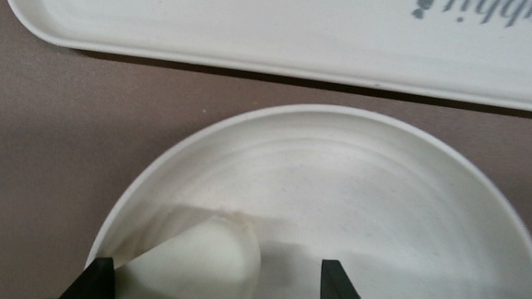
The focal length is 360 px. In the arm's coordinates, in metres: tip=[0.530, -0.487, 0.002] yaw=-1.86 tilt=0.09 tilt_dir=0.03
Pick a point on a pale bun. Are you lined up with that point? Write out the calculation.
Pale bun: at (192, 291)
Going straight down, the gripper lands at: (217, 281)
Offset right in the picture: about -0.007 m
Offset up in the picture: about 0.005 m, after correcting for the viewing angle (in raw pixels, the point is below the landing spot)
Picture right, in the arm's axes = (cos(yaw), sin(yaw)) = (cos(-1.86), sin(-1.86)) = (-0.285, -0.958)
Picture up, in the arm's axes = (-sin(yaw), cos(yaw)) = (0.958, -0.285)
Move = offset right * picture right + offset up * picture up = -0.007 * (-0.285, -0.958) + 0.005 * (0.958, -0.285) = (0.007, 0.005) m
Target = tip + move = (0.530, -0.487) + (0.007, 0.005) = (0.537, -0.482) m
Distance to move = sqrt(0.007^2 + 0.005^2) = 0.009 m
Lined up (within 0.02 m)? 0.009 < 0.02, so yes
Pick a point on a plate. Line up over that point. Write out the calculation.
Plate: at (384, 198)
Going straight down, the gripper lands at: (217, 281)
Offset right in the picture: about 0.079 m
Offset up in the picture: about 0.036 m
Picture right, in the arm's axes = (cos(yaw), sin(yaw)) = (cos(-1.86), sin(-1.86)) = (-0.285, -0.958)
Picture up, in the arm's axes = (-sin(yaw), cos(yaw)) = (0.958, -0.285)
Move = offset right * picture right + offset up * picture up = 0.079 * (-0.285, -0.958) + 0.036 * (0.958, -0.285) = (0.012, -0.086) m
Target = tip + move = (0.530, -0.487) + (0.012, -0.086) = (0.542, -0.573) m
Distance to move = sqrt(0.012^2 + (-0.086)^2) = 0.087 m
Lined up to begin with (within 0.02 m)? 0.087 >= 0.02, so no
